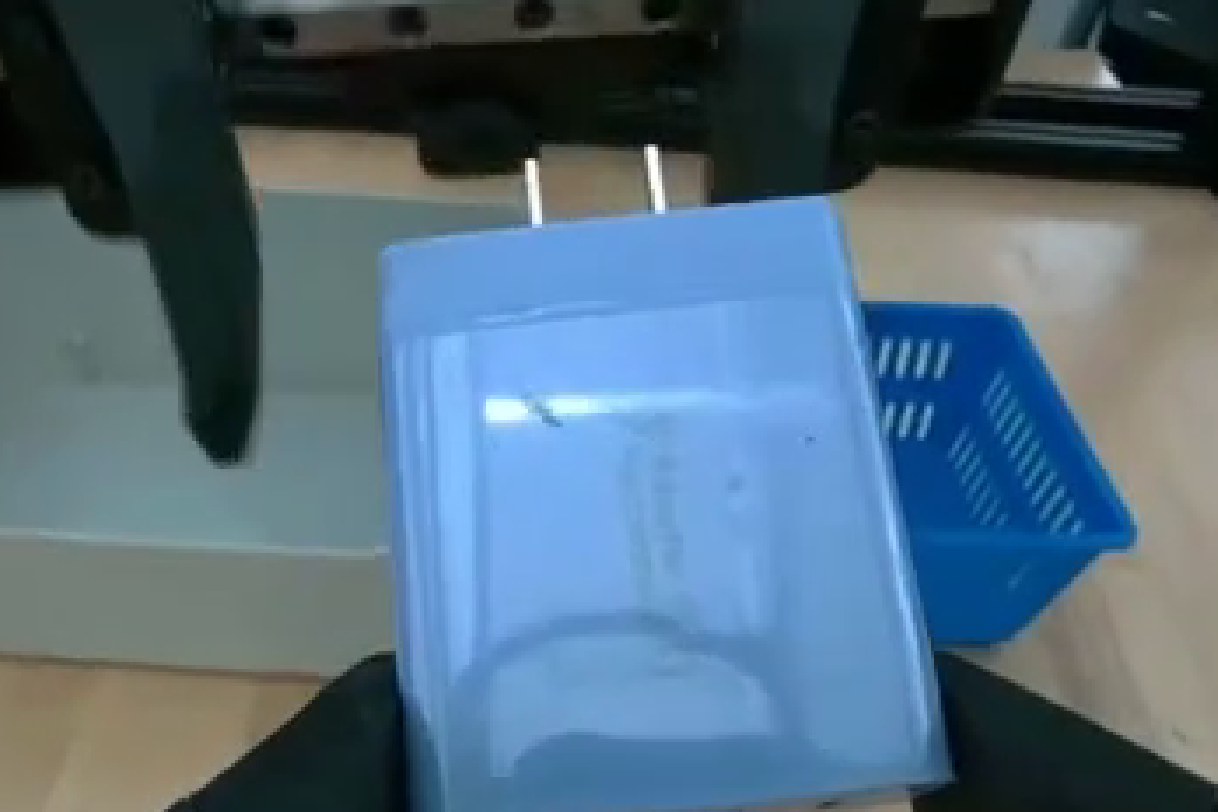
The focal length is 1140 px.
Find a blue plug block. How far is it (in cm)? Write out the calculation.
Pixel: (663, 645)
Edge pixels: (393, 549), (890, 492)
Apparent size = √((890 − 393)² + (549 − 492)²) = 500 px
Physical size ≈ 4.4 cm
Distance from the camera = focal length × physical size / apparent size = 1140 × 4.4 / 500 = 10.0 cm
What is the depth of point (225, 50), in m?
0.172
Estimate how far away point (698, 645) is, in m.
0.097
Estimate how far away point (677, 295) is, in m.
0.107
